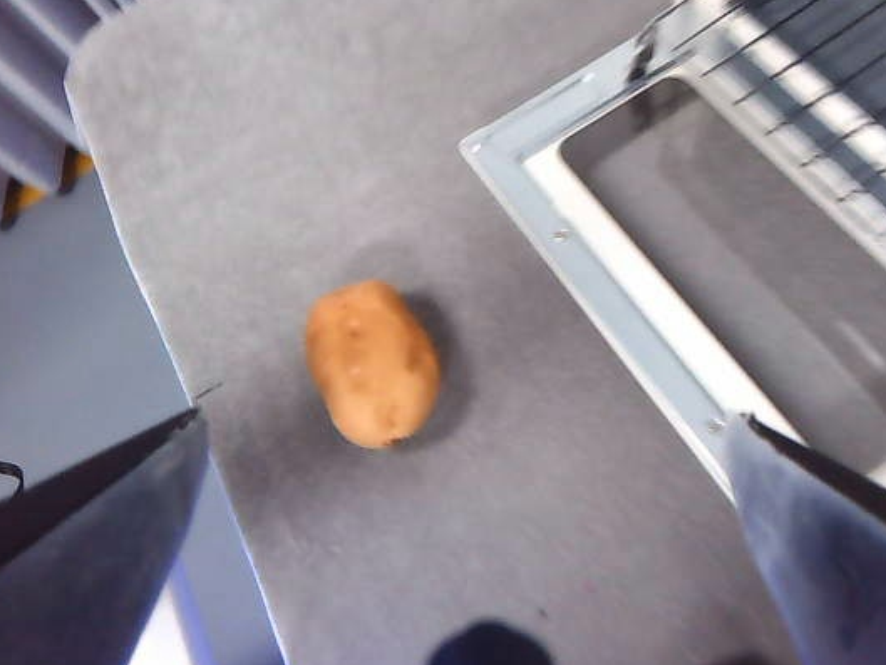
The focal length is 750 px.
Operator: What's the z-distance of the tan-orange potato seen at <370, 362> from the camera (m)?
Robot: About 0.375 m.
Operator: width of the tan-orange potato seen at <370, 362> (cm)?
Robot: About 6.4 cm.
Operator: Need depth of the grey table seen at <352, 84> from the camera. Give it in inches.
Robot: About 20.6 in.
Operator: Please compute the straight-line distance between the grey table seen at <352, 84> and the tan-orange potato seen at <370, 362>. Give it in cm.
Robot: About 23.5 cm.
